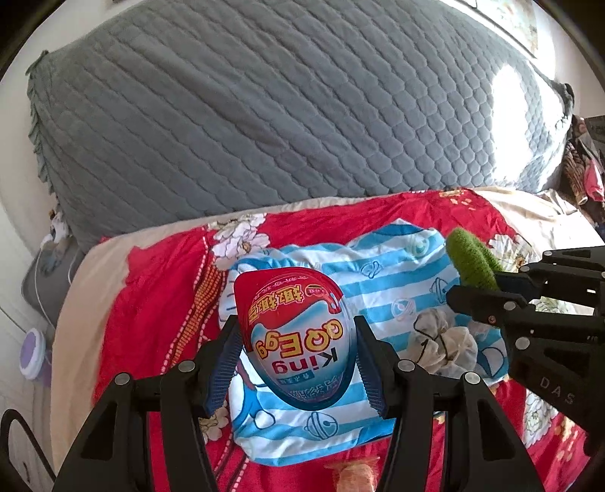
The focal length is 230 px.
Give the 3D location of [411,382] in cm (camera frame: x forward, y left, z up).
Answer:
(6.2, -3.6, -4.0)

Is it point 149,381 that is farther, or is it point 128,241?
point 128,241

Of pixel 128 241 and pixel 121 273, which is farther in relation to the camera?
pixel 128 241

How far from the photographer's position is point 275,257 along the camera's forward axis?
1.035ft

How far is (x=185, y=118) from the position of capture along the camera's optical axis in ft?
1.157

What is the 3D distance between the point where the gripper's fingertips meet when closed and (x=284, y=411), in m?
0.155

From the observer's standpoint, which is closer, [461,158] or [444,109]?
[444,109]

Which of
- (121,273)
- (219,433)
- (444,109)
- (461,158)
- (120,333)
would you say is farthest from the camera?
(461,158)

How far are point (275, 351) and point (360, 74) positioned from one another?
0.507 m

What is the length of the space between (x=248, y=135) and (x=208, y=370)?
44.3 centimetres

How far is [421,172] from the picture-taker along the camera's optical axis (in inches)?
20.09

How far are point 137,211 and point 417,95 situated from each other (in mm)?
697

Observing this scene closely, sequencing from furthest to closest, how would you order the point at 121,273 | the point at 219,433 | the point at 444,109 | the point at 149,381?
the point at 444,109, the point at 121,273, the point at 219,433, the point at 149,381

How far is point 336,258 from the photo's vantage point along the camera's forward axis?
313 mm

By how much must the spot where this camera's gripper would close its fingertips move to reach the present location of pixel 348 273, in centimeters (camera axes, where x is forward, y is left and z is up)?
(18.9, -6.9, 1.5)

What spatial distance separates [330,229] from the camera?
39.9cm

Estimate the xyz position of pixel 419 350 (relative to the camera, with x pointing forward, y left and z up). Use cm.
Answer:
(22.1, -13.4, -10.1)

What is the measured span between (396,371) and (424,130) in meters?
0.579

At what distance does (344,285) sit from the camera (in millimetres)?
323

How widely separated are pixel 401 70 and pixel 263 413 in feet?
2.100

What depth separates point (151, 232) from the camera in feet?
1.465

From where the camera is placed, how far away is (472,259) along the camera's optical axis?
0.561 ft

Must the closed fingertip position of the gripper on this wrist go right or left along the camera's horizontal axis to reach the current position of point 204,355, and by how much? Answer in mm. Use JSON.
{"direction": "left", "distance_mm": 35}

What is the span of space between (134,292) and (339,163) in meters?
0.474

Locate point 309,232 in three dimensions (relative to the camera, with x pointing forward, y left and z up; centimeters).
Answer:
(40.2, -1.9, 4.7)

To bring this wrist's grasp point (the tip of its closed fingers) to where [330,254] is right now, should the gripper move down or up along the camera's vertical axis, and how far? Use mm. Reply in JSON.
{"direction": "up", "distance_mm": 41}

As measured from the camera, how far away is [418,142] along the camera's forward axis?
46.2cm
